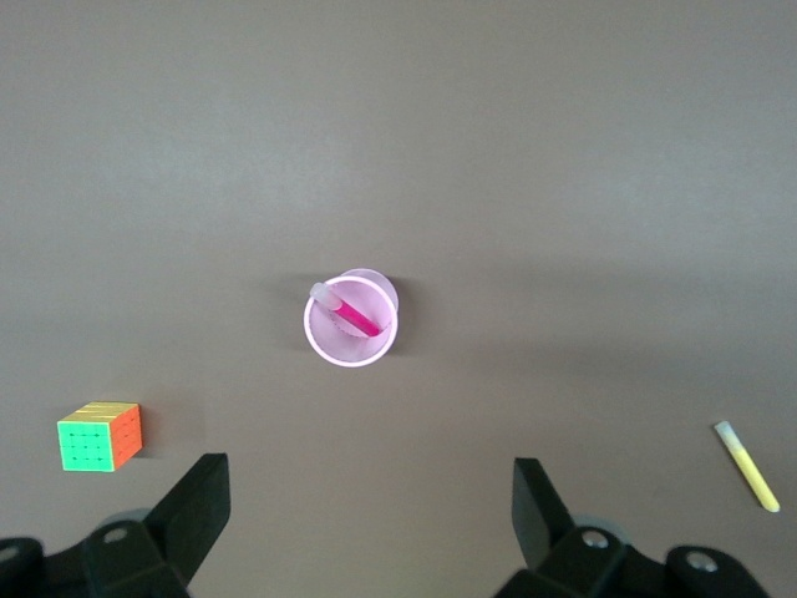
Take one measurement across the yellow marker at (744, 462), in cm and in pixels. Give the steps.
True span ≈ 13.1 cm
Edges: (720, 422), (775, 511)
Span in the image = √((775 − 720)² + (511 − 422)²) = 105 px
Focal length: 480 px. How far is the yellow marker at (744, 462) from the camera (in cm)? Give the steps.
Depth = focal length × true span / span in the image = 480 × 13.1 / 105 = 59.9 cm
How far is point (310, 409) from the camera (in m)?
0.59
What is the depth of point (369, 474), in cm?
59.9
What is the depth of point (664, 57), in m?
0.50
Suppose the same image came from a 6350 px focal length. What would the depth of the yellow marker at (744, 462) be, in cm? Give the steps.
Depth = focal length × true span / span in the image = 6350 × 13.1 / 105 = 792.2 cm
